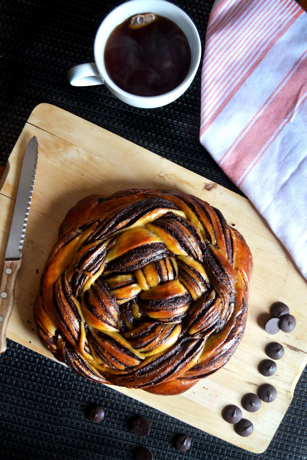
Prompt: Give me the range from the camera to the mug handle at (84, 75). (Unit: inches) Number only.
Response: 22.8

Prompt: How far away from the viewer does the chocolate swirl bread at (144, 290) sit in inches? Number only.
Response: 20.7

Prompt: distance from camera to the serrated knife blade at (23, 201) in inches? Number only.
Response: 23.8

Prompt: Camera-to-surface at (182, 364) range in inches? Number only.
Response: 20.9

